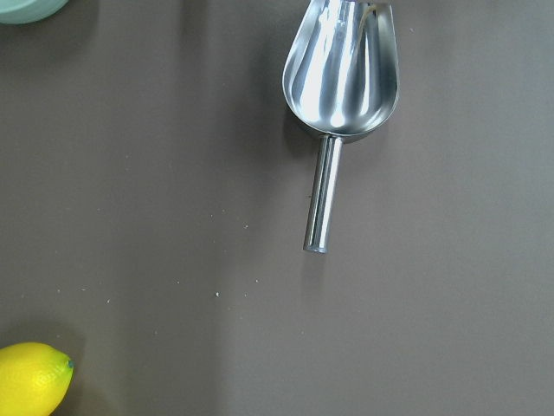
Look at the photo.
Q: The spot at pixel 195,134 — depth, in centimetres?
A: About 37.1 centimetres
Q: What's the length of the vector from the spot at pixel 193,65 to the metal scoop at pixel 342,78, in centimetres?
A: About 13.9 centimetres
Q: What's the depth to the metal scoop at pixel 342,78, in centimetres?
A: About 35.6 centimetres
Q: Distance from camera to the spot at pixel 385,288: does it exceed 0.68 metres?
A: No
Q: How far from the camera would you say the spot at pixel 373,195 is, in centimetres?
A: About 37.1 centimetres
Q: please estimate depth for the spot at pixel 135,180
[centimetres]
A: About 36.8 centimetres
